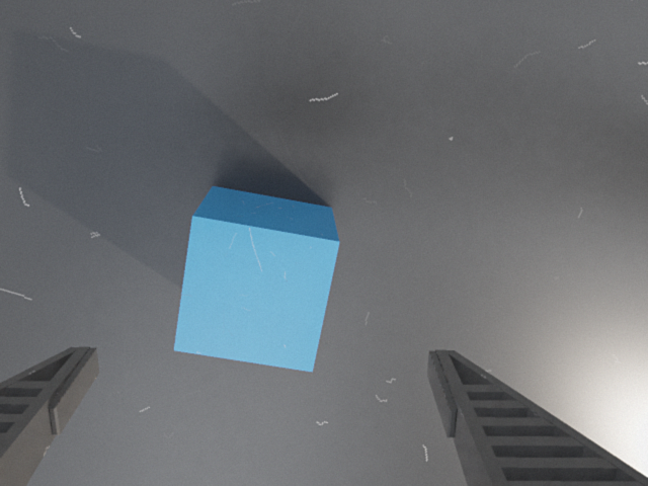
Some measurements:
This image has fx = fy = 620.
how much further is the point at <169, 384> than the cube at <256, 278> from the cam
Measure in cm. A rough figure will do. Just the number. 6
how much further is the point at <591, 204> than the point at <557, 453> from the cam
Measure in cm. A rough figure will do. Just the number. 16
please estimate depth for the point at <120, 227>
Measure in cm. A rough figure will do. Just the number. 25
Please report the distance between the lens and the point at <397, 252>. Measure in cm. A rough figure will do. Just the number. 26
